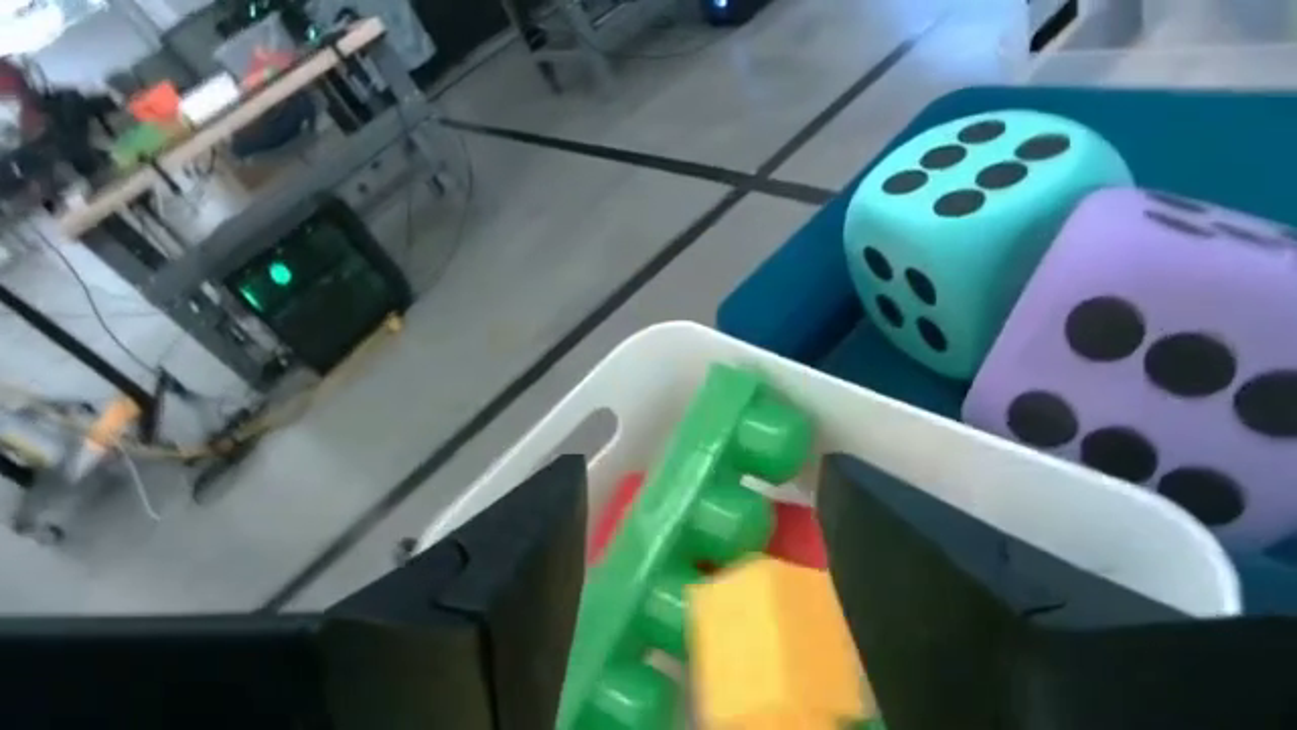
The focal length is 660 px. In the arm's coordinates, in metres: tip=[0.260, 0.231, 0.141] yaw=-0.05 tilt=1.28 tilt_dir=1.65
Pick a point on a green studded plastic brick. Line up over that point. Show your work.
Green studded plastic brick: at (700, 520)
Going straight down, the gripper lands at: (831, 689)
Gap right in the image ≈ -0.030 m
Gap up in the image ≈ 0.061 m
Image right, in the arm's axes = (cos(yaw), sin(yaw)) = (cos(-0.05), sin(-0.05)) = (0.999, -0.050)
Image up, in the arm's axes = (-sin(yaw), cos(yaw)) = (0.050, 0.999)
Move = gap right · image right + gap up · image up = -0.030 · (0.999, -0.050) + 0.061 · (0.050, 0.999) = (-0.027, 0.062) m
New position = tip + move = (0.260, 0.231) + (-0.027, 0.062) = (0.233, 0.293) m
Length of the move = √((-0.027)² + 0.062²) = 0.068 m
Lined up to begin with (within 0.02 m)? 0.068 ≥ 0.02, so no
